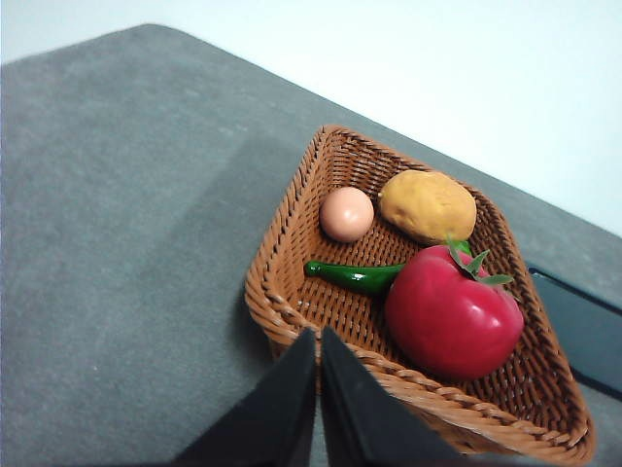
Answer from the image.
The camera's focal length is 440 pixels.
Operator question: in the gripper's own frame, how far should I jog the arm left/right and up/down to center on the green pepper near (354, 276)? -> 2.4 cm right / 6.6 cm down
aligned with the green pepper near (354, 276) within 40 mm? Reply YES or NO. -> NO
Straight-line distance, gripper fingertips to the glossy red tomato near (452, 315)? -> 14.7 cm
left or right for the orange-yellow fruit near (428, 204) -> right
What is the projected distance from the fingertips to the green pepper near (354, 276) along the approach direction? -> 17.5 cm
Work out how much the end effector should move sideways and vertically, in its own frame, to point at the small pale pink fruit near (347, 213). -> 2.2 cm right / 3.4 cm down
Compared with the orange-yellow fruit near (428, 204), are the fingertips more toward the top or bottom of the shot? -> bottom
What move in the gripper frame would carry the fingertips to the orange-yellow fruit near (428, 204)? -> 9.4 cm right / 3.9 cm down / 26.3 cm forward
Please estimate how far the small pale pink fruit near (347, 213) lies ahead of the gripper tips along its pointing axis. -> 22.0 cm
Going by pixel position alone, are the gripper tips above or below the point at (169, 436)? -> above
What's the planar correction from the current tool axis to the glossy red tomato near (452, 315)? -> 7.4 cm right / 5.9 cm down
